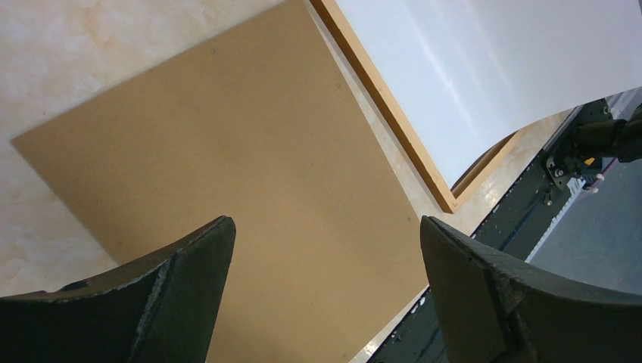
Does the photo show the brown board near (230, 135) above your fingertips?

yes

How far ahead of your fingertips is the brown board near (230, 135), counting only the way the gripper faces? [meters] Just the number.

0.175

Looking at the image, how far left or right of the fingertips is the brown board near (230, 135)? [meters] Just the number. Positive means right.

-0.100

